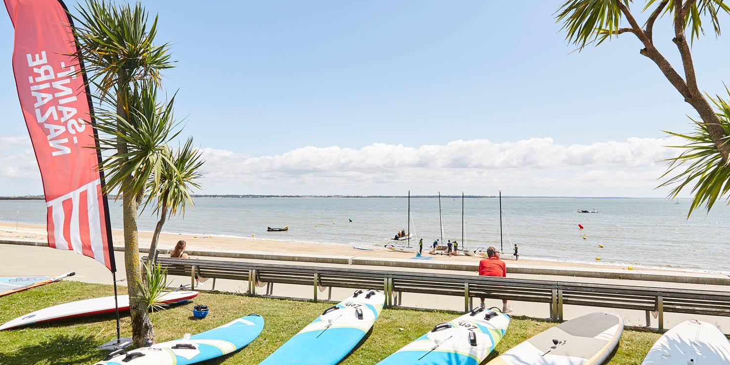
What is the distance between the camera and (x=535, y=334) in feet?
20.6

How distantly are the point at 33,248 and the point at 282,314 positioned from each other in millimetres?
13769

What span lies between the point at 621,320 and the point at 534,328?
123 cm

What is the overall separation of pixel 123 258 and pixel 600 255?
2710cm

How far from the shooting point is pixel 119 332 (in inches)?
231

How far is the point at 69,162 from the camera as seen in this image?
5997 millimetres

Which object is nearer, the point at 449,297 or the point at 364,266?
the point at 449,297

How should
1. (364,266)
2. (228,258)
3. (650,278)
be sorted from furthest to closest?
(228,258)
(364,266)
(650,278)

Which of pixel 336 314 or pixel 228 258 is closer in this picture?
pixel 336 314

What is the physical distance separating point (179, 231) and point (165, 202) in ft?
134

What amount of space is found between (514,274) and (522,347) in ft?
21.2

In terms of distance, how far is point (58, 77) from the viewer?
5.98 metres

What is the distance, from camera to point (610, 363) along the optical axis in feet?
17.1

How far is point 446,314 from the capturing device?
739 cm

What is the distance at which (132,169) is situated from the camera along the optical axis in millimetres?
5689

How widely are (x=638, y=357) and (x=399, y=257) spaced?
1669 centimetres

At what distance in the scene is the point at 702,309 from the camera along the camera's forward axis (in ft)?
20.8

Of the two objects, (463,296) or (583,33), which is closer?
(583,33)

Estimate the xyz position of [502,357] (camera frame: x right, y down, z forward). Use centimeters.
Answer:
(169, 212, 511)

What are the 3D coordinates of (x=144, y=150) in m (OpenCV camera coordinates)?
(-3.05, -0.45, 5.88)

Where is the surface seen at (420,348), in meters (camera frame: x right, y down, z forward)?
(0.71, 2.08, 5.33)

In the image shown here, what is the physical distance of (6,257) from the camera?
13.9m

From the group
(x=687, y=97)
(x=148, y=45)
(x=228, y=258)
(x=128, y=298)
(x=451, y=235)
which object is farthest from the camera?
(x=451, y=235)
